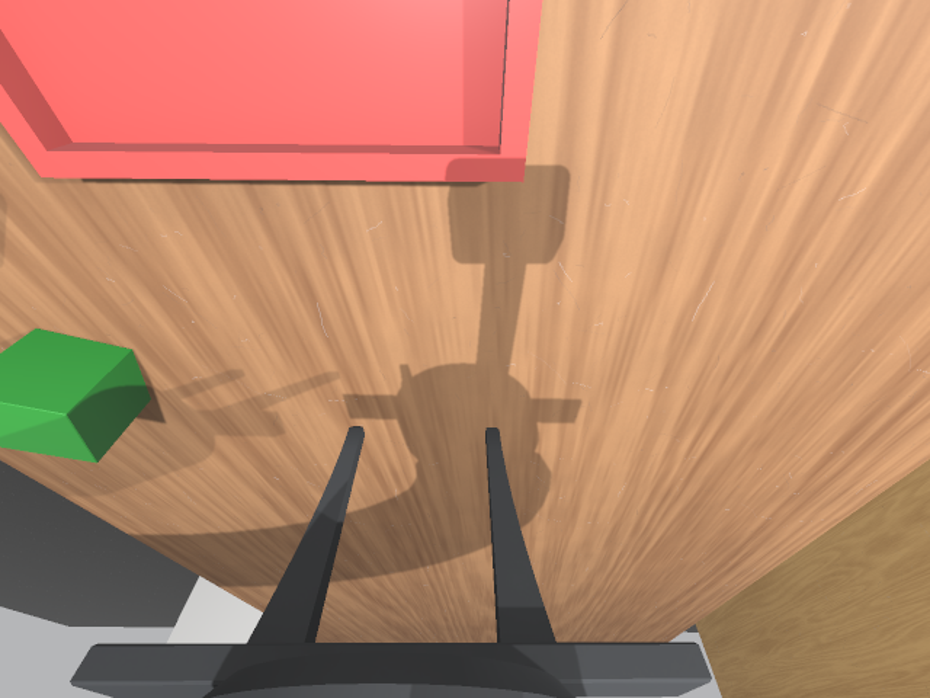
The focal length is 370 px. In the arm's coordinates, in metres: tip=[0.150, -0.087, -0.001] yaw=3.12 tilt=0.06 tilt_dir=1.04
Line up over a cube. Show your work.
Cube: at (67, 394)
Spot straight below the gripper: (438, 316)
Gap right in the picture ≈ -0.160 m
Gap up in the picture ≈ -0.024 m
Picture right, in the arm's axes = (cos(yaw), sin(yaw)) = (cos(3.12), sin(3.12)) = (-1.000, 0.022)
Picture up, in the arm's axes = (-sin(yaw), cos(yaw)) = (-0.022, -1.000)
Move = gap right × picture right + gap up × picture up = -0.160 × (-1.000, 0.022) + (-0.024) × (-0.022, -1.000) = (0.161, 0.020) m
Goal = tip + move = (0.150, -0.087) + (0.161, 0.020) = (0.311, -0.067) m
Length of the move = √(0.161² + 0.020²) = 0.162 m
Lined up already (within 0.02 m)? 0.162 ≥ 0.02, so no
